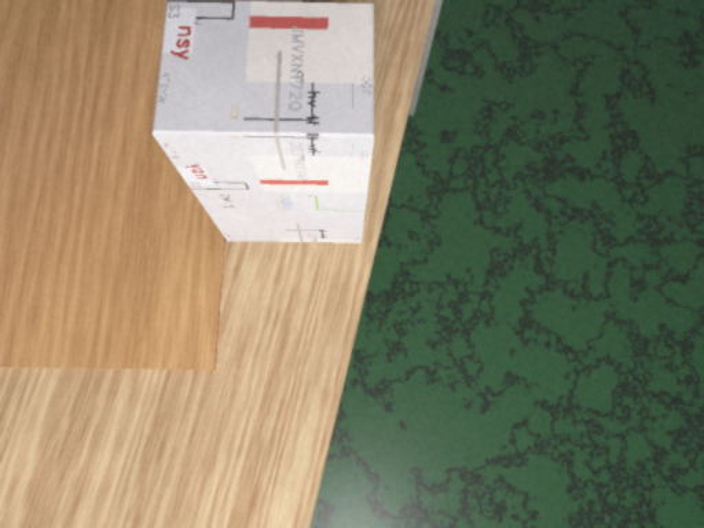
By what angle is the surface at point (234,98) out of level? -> about 0 deg
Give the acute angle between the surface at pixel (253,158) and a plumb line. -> about 0 deg
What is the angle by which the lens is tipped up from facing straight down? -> about 15 deg
